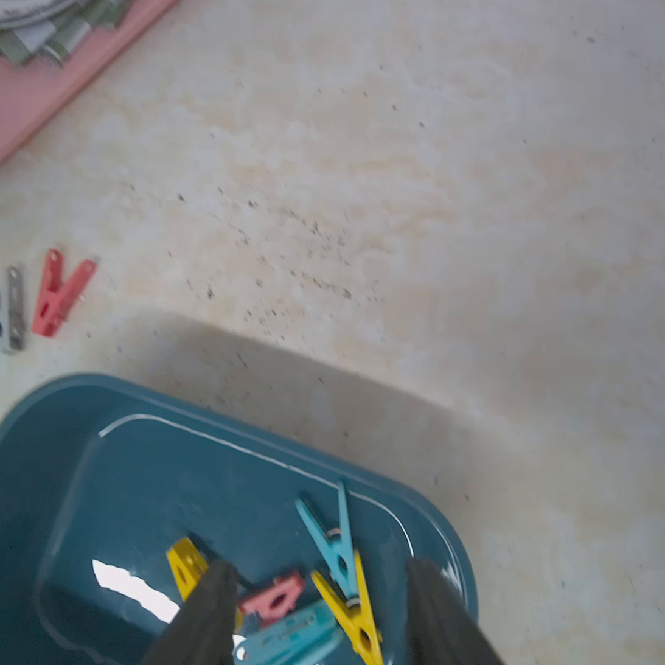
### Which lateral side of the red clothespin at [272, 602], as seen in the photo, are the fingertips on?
right

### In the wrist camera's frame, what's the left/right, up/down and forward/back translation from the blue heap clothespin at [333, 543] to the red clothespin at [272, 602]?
left by 3.5 cm, down by 3.0 cm, back by 0.2 cm

